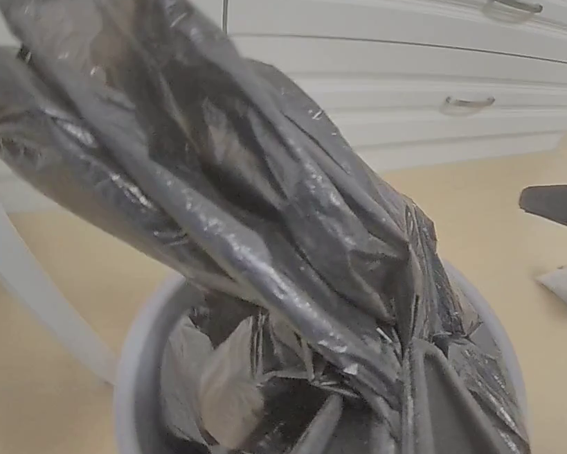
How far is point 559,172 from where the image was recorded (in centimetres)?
68.2

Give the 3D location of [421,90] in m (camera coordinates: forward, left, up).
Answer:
(0.489, -0.202, 0.206)

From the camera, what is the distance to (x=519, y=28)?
412 millimetres

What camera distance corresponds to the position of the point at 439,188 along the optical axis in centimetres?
62.4

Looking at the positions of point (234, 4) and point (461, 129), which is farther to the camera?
point (461, 129)

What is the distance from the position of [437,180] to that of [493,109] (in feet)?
0.573

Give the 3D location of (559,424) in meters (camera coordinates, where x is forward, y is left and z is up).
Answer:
(0.356, -0.330, -0.281)

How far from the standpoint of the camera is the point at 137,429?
0.176m

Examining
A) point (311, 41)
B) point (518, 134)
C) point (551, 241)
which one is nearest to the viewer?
point (311, 41)

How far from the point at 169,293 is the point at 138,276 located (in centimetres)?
30.3

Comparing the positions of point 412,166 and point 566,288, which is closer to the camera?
point 566,288

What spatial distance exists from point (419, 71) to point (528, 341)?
43.2 centimetres

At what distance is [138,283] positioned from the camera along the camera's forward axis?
1.596 ft

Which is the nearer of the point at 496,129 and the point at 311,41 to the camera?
the point at 311,41

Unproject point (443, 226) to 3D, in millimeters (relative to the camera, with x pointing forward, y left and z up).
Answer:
(566, -265, -5)

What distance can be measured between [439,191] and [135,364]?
0.573 meters

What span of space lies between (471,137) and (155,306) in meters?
0.628

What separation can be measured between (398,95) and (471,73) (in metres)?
0.131

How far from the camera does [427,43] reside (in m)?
0.422

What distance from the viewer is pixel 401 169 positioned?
64.3 cm

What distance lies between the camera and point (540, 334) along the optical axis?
440 millimetres

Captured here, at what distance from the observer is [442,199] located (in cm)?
60.5

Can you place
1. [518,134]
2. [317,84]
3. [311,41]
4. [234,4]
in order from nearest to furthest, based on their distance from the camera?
[234,4] → [311,41] → [317,84] → [518,134]
